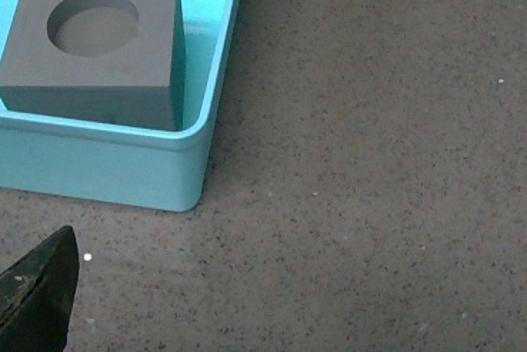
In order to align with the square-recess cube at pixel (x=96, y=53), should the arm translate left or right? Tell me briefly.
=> Pretty sure it's left.
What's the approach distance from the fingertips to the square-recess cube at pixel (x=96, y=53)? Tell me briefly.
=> That'd be 21.1 cm.
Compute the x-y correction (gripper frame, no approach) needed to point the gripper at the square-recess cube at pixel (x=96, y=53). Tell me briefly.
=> You'd move 9.5 cm left and 5.8 cm down.
